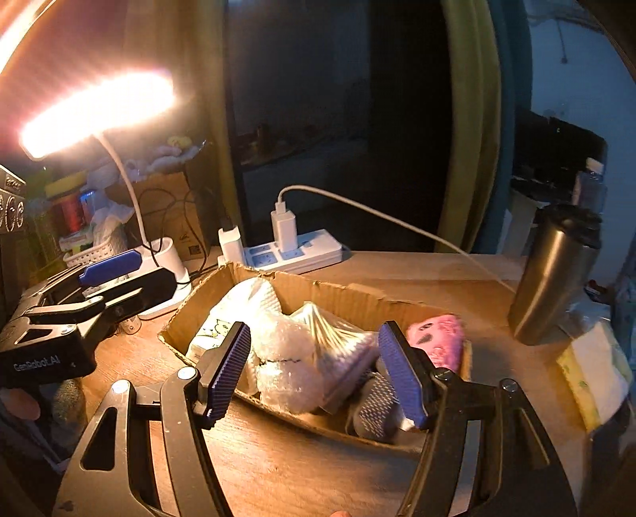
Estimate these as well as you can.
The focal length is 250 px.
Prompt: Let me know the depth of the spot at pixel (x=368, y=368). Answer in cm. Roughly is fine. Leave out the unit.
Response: 19

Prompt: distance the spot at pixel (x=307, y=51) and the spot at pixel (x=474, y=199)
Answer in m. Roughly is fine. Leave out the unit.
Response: 0.71

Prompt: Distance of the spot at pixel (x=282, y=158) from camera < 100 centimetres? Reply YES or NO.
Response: YES

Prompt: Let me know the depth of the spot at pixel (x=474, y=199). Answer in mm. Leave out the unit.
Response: 709

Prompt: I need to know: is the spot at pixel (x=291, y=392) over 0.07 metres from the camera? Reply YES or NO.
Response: YES

